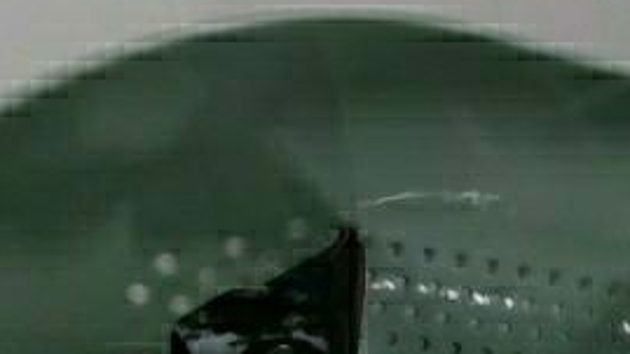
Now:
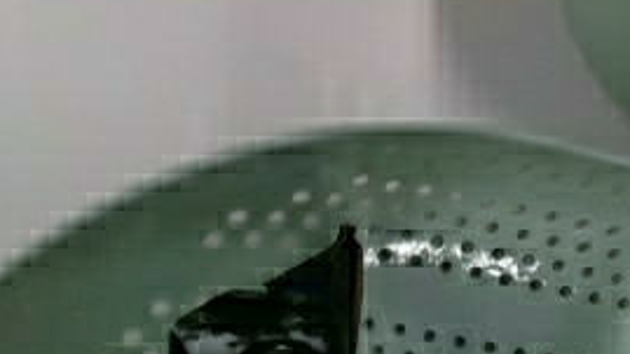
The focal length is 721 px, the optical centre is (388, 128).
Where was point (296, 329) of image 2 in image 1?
on the gripper
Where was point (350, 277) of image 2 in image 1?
on the gripper
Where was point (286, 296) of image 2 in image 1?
on the gripper
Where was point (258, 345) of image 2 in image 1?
on the gripper
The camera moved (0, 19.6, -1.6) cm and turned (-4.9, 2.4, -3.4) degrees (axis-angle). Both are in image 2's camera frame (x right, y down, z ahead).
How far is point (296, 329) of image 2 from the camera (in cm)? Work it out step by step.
Match in image 1: it moves with the camera, so can't triangulate
Estimated depth ≈ 11.1 cm
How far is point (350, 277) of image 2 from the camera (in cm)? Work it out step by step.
Match in image 1: it moves with the camera, so can't triangulate
Estimated depth ≈ 14.1 cm
